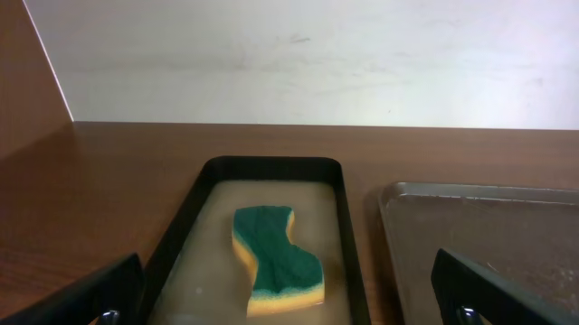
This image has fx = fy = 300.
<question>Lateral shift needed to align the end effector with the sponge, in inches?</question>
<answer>Something like 0.1 inches to the left.</answer>
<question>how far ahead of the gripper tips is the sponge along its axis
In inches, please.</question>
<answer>Roughly 4.6 inches ahead of the tips.</answer>
